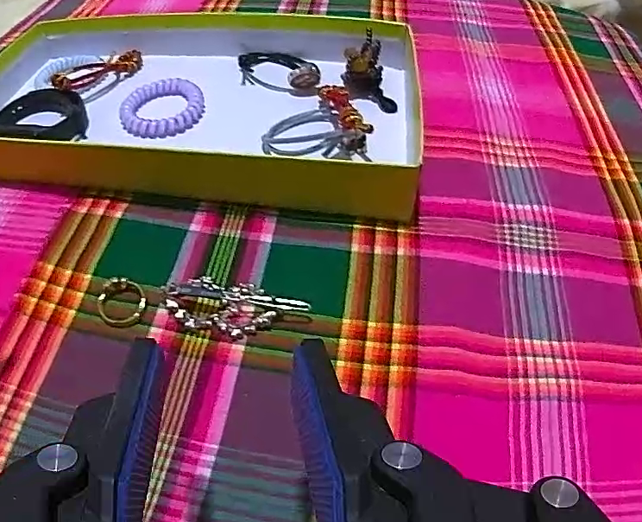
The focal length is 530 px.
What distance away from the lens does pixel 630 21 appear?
669mm

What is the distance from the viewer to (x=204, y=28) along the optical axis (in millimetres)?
334

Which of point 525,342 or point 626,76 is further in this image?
point 626,76

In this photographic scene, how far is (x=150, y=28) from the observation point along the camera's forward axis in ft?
1.101

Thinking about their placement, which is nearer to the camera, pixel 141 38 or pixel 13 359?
pixel 13 359

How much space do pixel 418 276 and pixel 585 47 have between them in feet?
0.961

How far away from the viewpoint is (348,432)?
92 mm

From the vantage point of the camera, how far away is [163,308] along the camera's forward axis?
8.40 inches

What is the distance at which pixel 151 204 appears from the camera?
25.2 cm

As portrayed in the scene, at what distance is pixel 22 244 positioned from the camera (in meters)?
0.231

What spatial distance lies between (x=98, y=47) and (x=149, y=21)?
0.048 metres

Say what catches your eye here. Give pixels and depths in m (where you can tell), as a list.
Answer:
- gold ring [122, 305]
- beaded chain [228, 312]
- yellow-green tray [176, 169]: 0.237 m

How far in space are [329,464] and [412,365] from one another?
12.2cm

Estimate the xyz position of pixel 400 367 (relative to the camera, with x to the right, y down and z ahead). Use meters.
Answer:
(0.031, 0.041, 0.200)

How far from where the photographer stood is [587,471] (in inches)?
6.76

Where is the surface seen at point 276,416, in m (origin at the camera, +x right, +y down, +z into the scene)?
(-0.015, 0.056, 0.186)

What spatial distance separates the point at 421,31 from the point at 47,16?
13.17 inches

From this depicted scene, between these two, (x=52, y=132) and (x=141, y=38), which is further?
(x=141, y=38)
